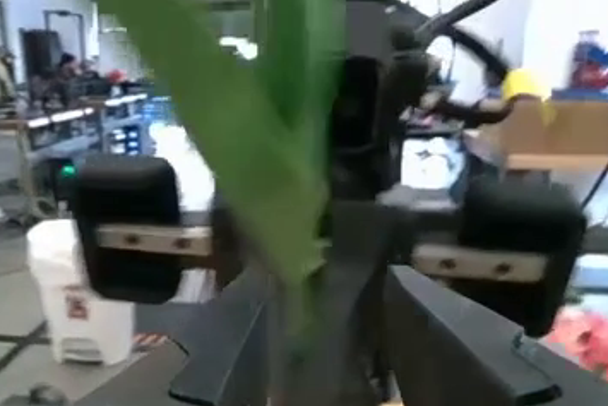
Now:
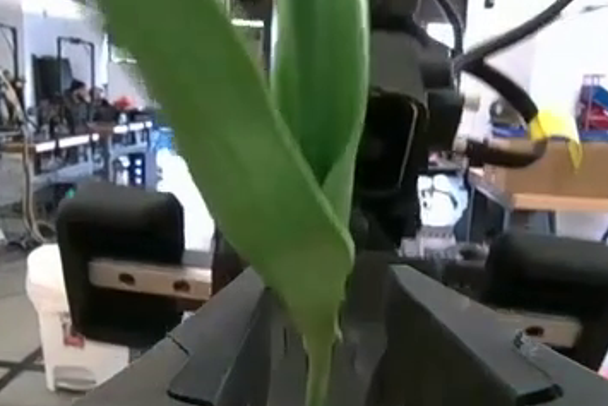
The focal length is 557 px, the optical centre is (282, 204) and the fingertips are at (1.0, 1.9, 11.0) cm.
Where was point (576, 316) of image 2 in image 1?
[541, 252]
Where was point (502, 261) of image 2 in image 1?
[471, 207]
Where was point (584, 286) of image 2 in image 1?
[544, 225]
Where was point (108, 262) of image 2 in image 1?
[113, 227]
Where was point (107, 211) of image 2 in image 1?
[110, 177]
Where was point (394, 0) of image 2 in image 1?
out of view
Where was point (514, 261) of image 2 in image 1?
[481, 205]
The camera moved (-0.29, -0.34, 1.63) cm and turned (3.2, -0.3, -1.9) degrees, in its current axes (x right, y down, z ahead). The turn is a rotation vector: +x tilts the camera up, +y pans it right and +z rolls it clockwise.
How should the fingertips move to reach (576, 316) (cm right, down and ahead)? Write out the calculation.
In image 1: (541, 252)
Lens distortion: small
Without the rotation = (541, 252) rotated by (-3.2, 0.3, 1.9) degrees = (544, 292)
Parallax in x = 544 - 576 = -32 px
Pixels from centre = 544 - 282 = 262 px
Depth = (focal length * move right - pixels from centre * move ahead) / parallax = (557 * (-0.29) - 262 * 1.63) / (-32) = (-161.53 - 427.06) / (-32) = -588.59 / (-32) = 18.4 cm
Right of the camera = (x - centre x) * depth / focal length = (576 - 282) * 18.4 / 557 = 9.7 cm
Down from the camera = (y - centre y) * depth / focal length = (316 - 204) * 18.4 / 557 = 3.7 cm
From the fingertips = (right, down, depth) - fingertips = (9.7, 3.7, 18.4) - (1.0, 1.9, 11.0) = (8.7, 1.8, 7.4) cm
Between the fingers? no
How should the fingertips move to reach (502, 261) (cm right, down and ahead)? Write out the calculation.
In image 1: (471, 207)
Lens distortion: small
Without the rotation = (471, 207) rotated by (-3.2, 0.3, 1.9) degrees = (474, 245)
Parallax in x = 474 - 502 = -28 px
Pixels from centre = 474 - 282 = 192 px
Depth = (focal length * move right - pixels from centre * move ahead) / parallax = (557 * (-0.29) - 192 * 1.63) / (-28) = (-161.53 - 312.96) / (-28) = -474.49 / (-28) = 16.9 cm
Right of the camera = (x - centre x) * depth / focal length = (502 - 282) * 16.9 / 557 = 6.7 cm
Down from the camera = (y - centre y) * depth / focal length = (261 - 204) * 16.9 / 557 = 1.7 cm
From the fingertips = (right, down, depth) - fingertips = (6.7, 1.7, 16.9) - (1.0, 1.9, 11.0) = (5.7, -0.2, 5.9) cm
Between the fingers? no
